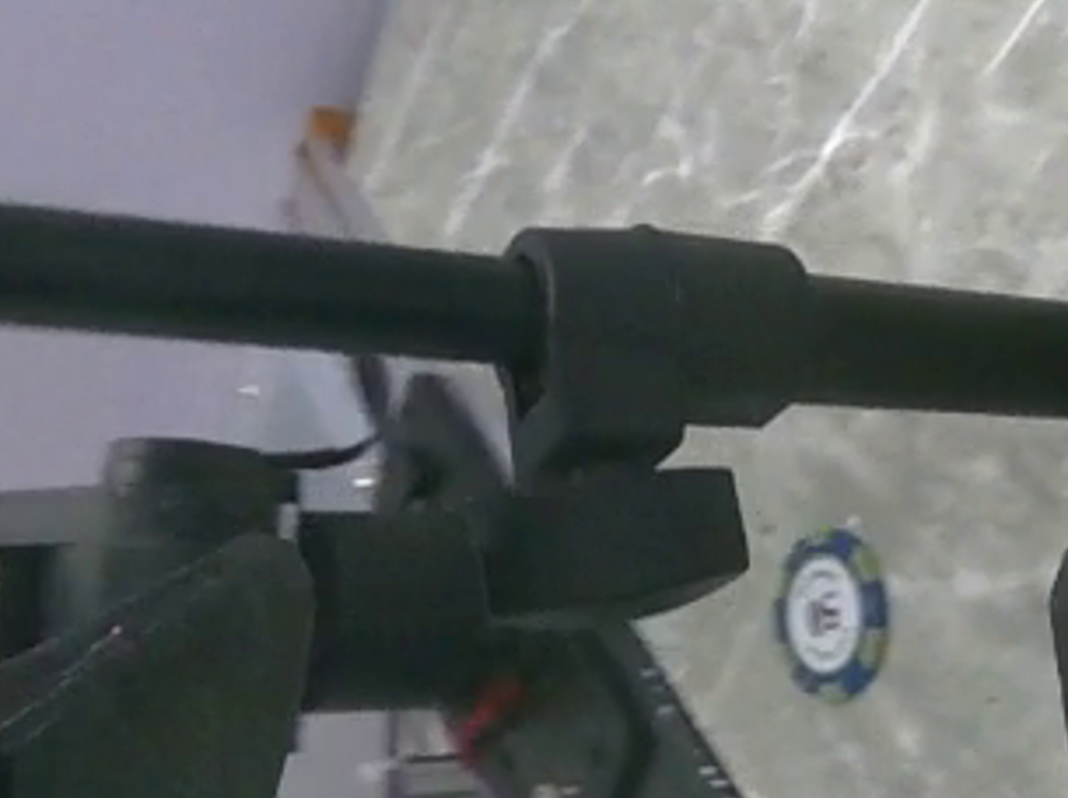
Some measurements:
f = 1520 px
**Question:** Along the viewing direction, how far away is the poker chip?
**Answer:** 35.6 centimeters, roughly.

